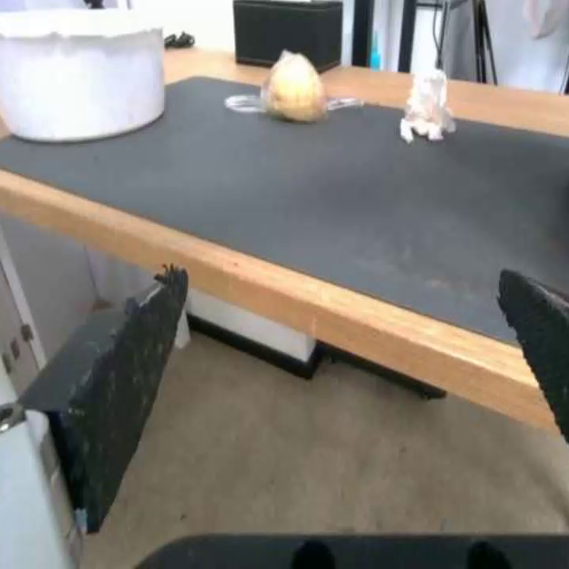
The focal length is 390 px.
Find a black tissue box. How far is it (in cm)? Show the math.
Position in the image: (270, 25)
Edges: (234, 31), (341, 37)
Apparent span = sqrt((341 - 234)^2 + (37 - 31)^2) = 107 px
Real span: about 22.4 cm
Distance = focal length * real span / apparent span = 390 * 22.4 / 107 = 81.6 cm
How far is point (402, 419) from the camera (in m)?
1.231
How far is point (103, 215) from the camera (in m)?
0.356
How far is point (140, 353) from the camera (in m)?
0.097
